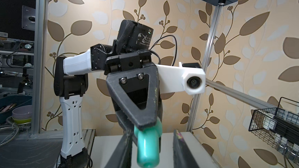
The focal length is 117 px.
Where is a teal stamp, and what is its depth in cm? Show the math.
Position in the image: (147, 149)
Edges: (136, 145), (159, 142)
Size in pixels = sqrt((159 - 136)^2 + (145 - 142)^2) = 23 px
Real size: about 1.9 cm
Distance = focal length * real size / size in pixels = 117 * 1.9 / 23 = 9.7 cm
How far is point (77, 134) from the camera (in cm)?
43.4
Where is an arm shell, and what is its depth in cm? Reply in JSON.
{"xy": [71, 113], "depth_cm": 42.0}
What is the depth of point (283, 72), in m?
0.51
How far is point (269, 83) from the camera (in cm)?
55.4
